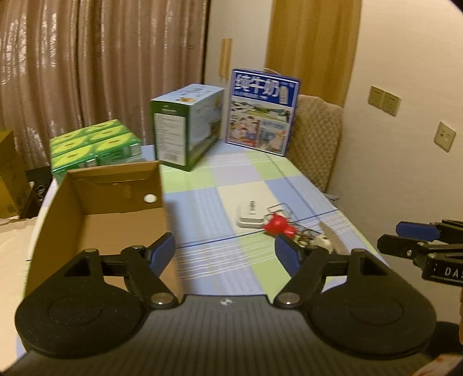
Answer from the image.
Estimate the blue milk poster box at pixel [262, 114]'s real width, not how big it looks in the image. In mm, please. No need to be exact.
225 millimeters.
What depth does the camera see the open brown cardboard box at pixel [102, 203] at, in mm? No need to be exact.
433 millimeters.
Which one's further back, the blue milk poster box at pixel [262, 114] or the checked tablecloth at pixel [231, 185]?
The blue milk poster box.
